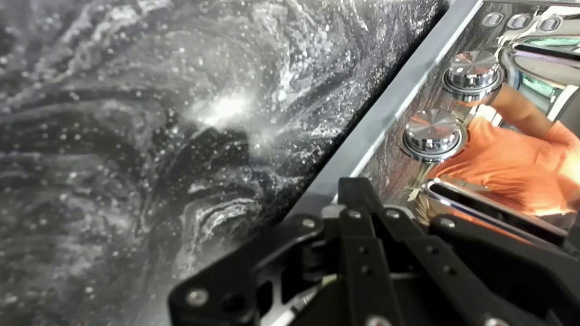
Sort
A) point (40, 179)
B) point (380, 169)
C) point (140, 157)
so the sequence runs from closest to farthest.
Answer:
point (40, 179), point (140, 157), point (380, 169)

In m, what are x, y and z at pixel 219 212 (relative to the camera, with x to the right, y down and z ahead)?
(-0.034, 0.023, 0.157)

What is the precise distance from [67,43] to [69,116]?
0.069 ft

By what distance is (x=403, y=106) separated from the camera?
0.210m

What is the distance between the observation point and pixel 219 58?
132 millimetres

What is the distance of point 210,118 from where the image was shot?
13.8 cm

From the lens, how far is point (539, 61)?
0.672 ft

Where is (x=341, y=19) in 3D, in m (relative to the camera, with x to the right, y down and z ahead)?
(0.027, -0.079, 0.182)

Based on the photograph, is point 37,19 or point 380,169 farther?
point 380,169

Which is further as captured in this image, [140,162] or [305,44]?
[305,44]

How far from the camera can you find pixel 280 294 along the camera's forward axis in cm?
11.2

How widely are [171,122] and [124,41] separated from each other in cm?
3.2

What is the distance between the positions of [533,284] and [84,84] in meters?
0.146

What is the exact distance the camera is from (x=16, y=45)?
8.6cm

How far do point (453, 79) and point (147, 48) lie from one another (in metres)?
0.182

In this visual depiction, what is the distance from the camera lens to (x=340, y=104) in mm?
205

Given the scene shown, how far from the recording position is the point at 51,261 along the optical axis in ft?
0.357

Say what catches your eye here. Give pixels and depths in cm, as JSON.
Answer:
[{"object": "button", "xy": [519, 21], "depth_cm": 23.3}, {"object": "knob", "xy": [432, 131], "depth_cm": 18.2}]
